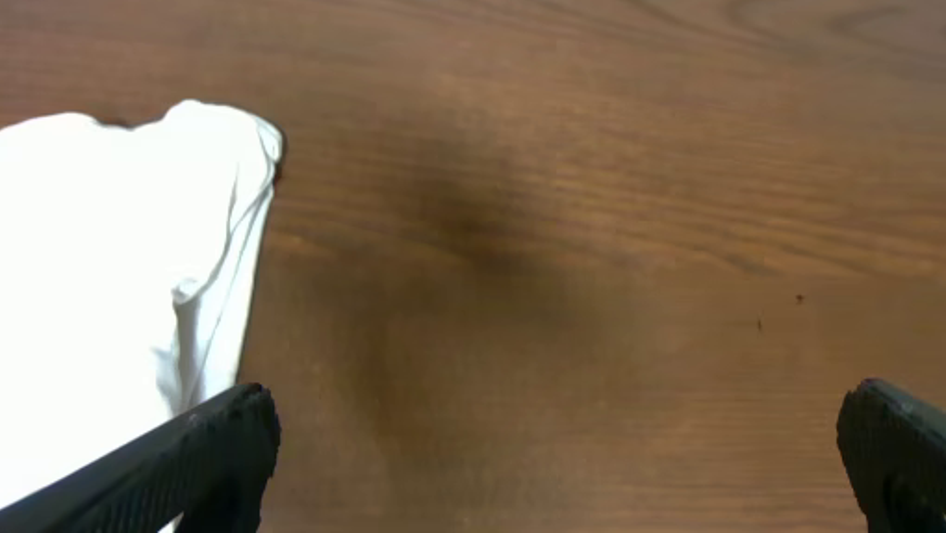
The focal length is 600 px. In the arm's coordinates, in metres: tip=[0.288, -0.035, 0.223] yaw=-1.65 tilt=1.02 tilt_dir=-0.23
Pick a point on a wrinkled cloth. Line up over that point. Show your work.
Wrinkled cloth: at (114, 214)
Where the gripper would land: (444, 515)
Gap right in the image ≈ -0.174 m
Gap up in the image ≈ 0.123 m
Image right, in the arm's axes = (cos(yaw), sin(yaw)) = (cos(-1.65), sin(-1.65)) = (-0.079, -0.997)
Image up, in the arm's axes = (-sin(yaw), cos(yaw)) = (0.997, -0.079)
Move = gap right × image right + gap up × image up = -0.174 × (-0.079, -0.997) + 0.123 × (0.997, -0.079) = (0.136, 0.164) m
Target = tip + move = (0.288, -0.035) + (0.136, 0.164) = (0.424, 0.129) m
Distance to move = √(0.136² + 0.164²) = 0.213 m
Already lined up (within 0.02 m)? 0.213 ≥ 0.02, so no
